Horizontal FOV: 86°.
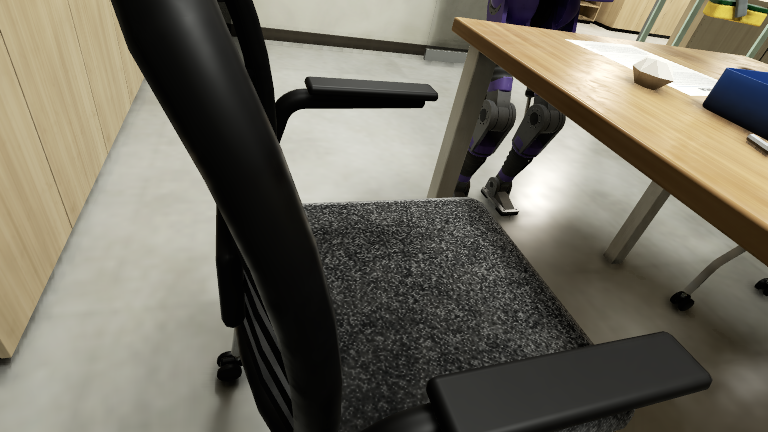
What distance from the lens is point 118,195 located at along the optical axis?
4.374 feet

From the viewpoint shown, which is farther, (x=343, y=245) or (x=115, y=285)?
(x=115, y=285)

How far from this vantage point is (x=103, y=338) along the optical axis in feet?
3.08

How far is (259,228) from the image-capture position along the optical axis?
0.16 meters

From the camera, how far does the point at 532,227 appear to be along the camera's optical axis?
1.60 m

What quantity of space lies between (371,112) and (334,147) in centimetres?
47.4

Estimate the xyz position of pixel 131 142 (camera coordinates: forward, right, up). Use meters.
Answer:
(1.587, -0.972, 0.283)

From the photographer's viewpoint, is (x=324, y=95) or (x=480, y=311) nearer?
(x=480, y=311)

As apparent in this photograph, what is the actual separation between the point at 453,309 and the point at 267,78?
0.39 m

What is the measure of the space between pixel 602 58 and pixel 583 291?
2.688ft

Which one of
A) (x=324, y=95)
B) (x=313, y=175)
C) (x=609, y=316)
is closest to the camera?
(x=324, y=95)

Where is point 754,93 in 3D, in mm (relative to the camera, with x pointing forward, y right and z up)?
(559, 502, 166)

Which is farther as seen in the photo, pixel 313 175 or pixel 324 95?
pixel 313 175

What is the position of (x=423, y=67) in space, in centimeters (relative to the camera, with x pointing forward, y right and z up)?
(300.5, 28.8, 108.2)

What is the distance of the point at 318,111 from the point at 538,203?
1.15 m

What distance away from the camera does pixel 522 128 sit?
4.782 feet

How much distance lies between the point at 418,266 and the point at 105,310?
836 millimetres

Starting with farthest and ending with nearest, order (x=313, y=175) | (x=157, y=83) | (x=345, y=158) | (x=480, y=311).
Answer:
(x=345, y=158) → (x=313, y=175) → (x=480, y=311) → (x=157, y=83)

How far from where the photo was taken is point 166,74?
130 millimetres

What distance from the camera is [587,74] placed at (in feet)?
2.19

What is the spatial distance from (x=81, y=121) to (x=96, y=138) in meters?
0.12

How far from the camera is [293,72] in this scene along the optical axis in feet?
8.12

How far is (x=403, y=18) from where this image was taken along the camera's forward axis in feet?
9.98
